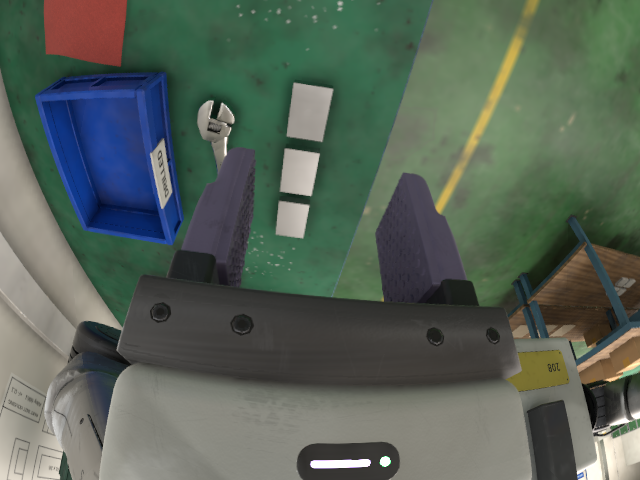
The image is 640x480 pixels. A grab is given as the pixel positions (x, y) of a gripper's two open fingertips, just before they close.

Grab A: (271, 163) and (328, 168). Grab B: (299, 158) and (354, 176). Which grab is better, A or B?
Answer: A

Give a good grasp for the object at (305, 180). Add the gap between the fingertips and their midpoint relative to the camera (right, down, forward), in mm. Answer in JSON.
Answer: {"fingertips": [[276, 165], [322, 172]], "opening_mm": 72, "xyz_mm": [-31, -108, 471]}

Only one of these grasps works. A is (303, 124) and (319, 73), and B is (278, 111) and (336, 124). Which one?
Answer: B

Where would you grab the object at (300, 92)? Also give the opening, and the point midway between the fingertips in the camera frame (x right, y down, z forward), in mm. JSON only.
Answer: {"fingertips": [[282, 106], [335, 114]], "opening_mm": 72, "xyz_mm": [-15, -174, 399]}

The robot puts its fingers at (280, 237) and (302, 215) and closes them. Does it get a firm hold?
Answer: No

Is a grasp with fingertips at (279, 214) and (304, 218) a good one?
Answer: No

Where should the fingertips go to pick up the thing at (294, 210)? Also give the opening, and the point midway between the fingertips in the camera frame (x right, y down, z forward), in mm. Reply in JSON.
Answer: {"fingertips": [[271, 213], [312, 219]], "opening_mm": 72, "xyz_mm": [-48, -41, 544]}

